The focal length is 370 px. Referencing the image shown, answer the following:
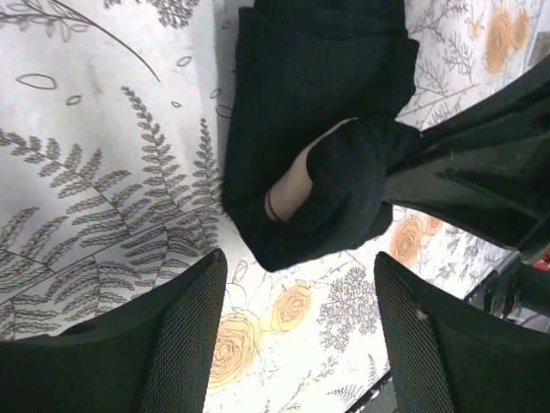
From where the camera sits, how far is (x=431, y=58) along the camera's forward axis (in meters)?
0.219

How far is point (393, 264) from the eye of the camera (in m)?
0.124

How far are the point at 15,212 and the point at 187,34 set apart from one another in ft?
0.250

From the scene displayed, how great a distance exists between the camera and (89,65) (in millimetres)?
113

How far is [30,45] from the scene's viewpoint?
104 millimetres

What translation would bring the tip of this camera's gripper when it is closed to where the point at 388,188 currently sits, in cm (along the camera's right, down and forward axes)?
(4.4, -2.9, 2.6)

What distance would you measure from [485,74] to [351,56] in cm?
18.1

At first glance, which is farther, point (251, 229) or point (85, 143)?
point (251, 229)

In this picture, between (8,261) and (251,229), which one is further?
(251,229)

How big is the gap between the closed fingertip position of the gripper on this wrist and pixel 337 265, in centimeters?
6.7

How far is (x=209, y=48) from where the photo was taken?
0.133 m

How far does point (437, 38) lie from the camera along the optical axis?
0.712 ft

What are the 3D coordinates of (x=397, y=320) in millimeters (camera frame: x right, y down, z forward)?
(38, 35, 110)

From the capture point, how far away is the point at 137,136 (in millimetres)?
126

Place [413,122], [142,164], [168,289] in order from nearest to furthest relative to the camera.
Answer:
[168,289] < [142,164] < [413,122]

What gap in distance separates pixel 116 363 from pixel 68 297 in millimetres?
72

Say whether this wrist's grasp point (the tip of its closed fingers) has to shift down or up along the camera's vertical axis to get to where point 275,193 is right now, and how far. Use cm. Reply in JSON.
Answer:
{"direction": "up", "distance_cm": 2.6}

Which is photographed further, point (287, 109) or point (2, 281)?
point (287, 109)

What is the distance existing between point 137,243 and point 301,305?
98mm

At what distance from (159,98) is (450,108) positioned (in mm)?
203

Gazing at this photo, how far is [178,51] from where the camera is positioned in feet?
0.416

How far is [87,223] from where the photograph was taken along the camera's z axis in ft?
0.404

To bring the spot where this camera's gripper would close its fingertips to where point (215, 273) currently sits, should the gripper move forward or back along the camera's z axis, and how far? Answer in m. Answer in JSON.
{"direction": "back", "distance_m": 0.018}

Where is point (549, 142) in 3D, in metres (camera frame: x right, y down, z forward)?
(0.107, -0.025, 0.134)

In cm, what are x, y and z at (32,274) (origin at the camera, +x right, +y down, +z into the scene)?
(-7.3, 2.0, 11.7)

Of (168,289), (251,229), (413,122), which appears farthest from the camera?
(413,122)

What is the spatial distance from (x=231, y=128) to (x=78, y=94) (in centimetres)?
5.2
